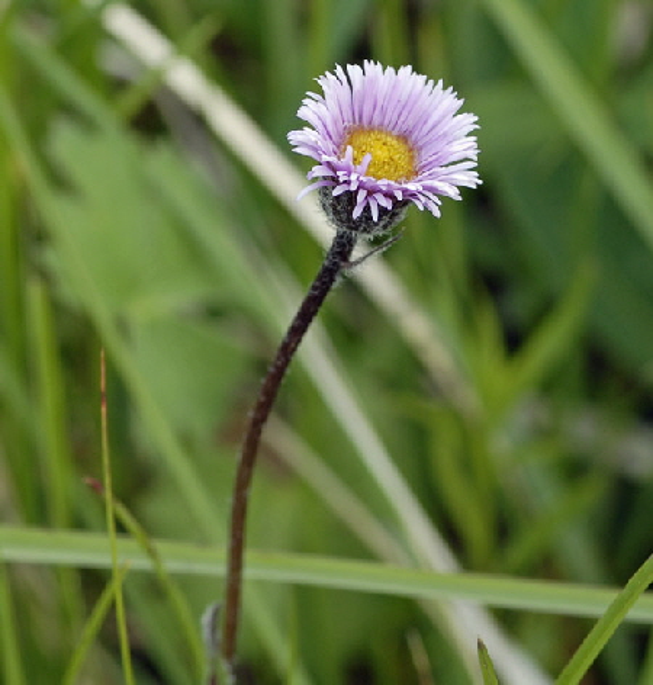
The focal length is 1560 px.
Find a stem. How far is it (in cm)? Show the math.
Position in the image: (260, 418)
Endpoints: (230, 671), (338, 231)
Size in the image = √((338 − 230)² + (671 − 231)²) = 453 px
Physical size ≈ 5.9 cm
Distance from the camera = focal length × physical size ÷ size in the image = 1560 × 5.9 ÷ 453 = 20.3 cm
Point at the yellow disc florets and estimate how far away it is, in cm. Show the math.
Position in the image: (383, 154)
Endpoints: (348, 135), (415, 171)
Size in the image = √((415 − 348)² + (171 − 135)²) = 76 px
Physical size ≈ 1.0 cm
Distance from the camera = focal length × physical size ÷ size in the image = 1560 × 1.0 ÷ 76 = 20.5 cm
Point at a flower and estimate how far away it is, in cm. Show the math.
Position in the image: (385, 144)
Endpoints: (289, 134), (476, 156)
Size in the image = √((476 − 289)² + (156 − 134)²) = 188 px
Physical size ≈ 2.5 cm
Distance from the camera = focal length × physical size ÷ size in the image = 1560 × 2.5 ÷ 188 = 20.7 cm
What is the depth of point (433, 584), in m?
0.240
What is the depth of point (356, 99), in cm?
20.9
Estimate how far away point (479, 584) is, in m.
0.241
